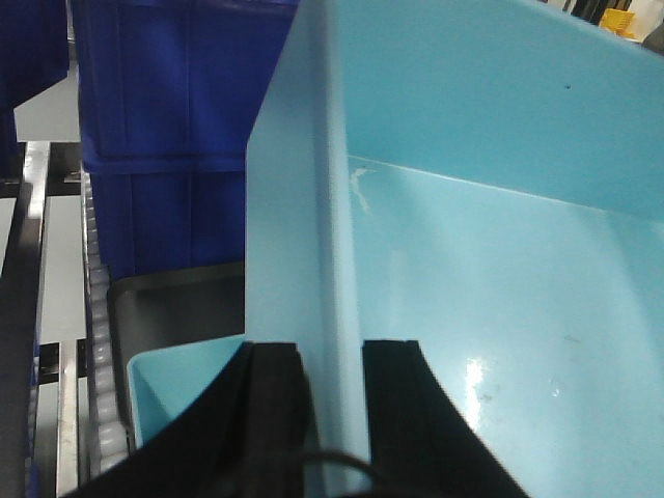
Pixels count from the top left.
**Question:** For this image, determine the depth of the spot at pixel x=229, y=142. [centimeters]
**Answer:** The depth is 58.6 cm.

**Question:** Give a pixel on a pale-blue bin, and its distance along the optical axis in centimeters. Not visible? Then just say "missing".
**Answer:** x=498, y=270, 26.0 cm

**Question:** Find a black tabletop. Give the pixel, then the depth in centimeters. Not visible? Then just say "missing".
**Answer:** missing

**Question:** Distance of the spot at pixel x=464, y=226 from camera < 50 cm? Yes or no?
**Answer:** yes

